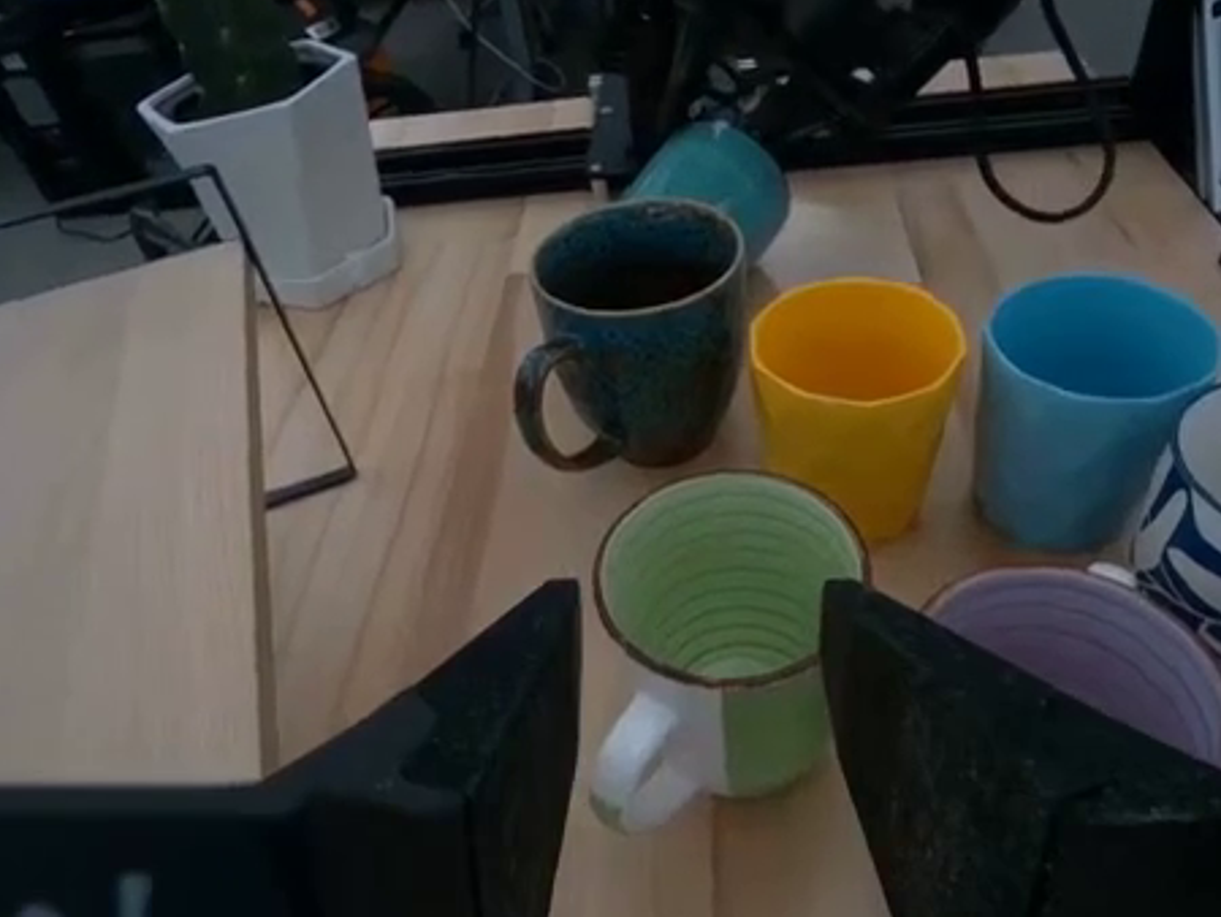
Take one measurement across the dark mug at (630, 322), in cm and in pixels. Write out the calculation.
Actual size: about 12.8 cm
Endpoints: (630, 202), (630, 462)
Size in pixels = 462 - 202 = 260 px
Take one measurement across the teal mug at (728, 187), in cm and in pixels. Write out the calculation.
Actual size: about 8.4 cm
Endpoints: (658, 152), (784, 216)
Size in pixels = sqrt((784 - 658)^2 + (216 - 152)^2) = 141 px
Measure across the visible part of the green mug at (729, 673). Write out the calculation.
Actual size: about 11.1 cm
Endpoints: (728, 797), (732, 474)
Size in pixels = sqrt((732 - 728)^2 + (797 - 474)^2) = 323 px
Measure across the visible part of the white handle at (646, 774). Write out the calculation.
Actual size: about 3.8 cm
Endpoints: (615, 829), (677, 721)
Size in pixels = sqrt((677 - 615)^2 + (829 - 721)^2) = 125 px
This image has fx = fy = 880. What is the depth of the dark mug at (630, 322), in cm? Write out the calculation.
Depth = focal length * actual size / size in pixels = 880 * 12.8 / 260 = 43.3 cm
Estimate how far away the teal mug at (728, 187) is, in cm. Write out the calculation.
Depth = focal length * actual size / size in pixels = 880 * 8.4 / 141 = 52.4 cm
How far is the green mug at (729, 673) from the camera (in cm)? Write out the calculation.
Depth = focal length * actual size / size in pixels = 880 * 11.1 / 323 = 30.2 cm
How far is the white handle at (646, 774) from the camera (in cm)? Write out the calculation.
Depth = focal length * actual size / size in pixels = 880 * 3.8 / 125 = 26.8 cm
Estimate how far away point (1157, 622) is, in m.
0.251
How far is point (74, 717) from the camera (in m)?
0.212
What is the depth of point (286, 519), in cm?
46.9
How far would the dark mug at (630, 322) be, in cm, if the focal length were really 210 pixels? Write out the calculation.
Depth = focal length * actual size / size in pixels = 210 * 12.8 / 260 = 10.3 cm
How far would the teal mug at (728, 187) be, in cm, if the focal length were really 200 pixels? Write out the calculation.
Depth = focal length * actual size / size in pixels = 200 * 8.4 / 141 = 11.9 cm
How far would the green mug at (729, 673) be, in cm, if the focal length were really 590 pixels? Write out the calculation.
Depth = focal length * actual size / size in pixels = 590 * 11.1 / 323 = 20.3 cm
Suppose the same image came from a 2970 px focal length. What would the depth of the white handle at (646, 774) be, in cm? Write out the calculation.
Depth = focal length * actual size / size in pixels = 2970 * 3.8 / 125 = 90.3 cm
